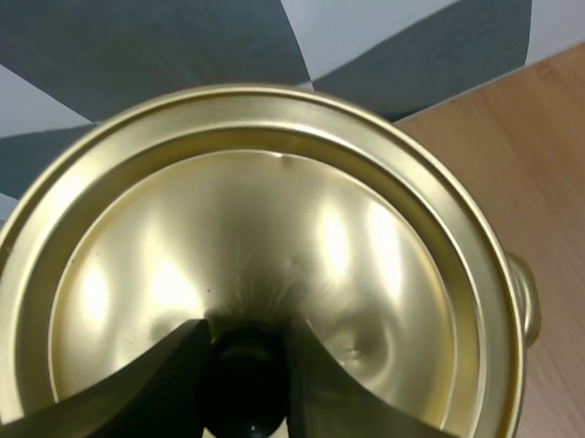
nearer to lens (the spot at pixel (259, 217) / the spot at pixel (33, 76)) ... The spot at pixel (259, 217).
lens-to-spot at pixel (114, 9) distance ... 22 cm.
depth reading for the spot at pixel (426, 316) ... 15 cm.
d_depth(the spot at pixel (555, 274), the gold lid located at (265, 220)) ... 13 cm.
closer to viewer the spot at pixel (111, 172) vs the spot at pixel (541, 281) ... The spot at pixel (111, 172).
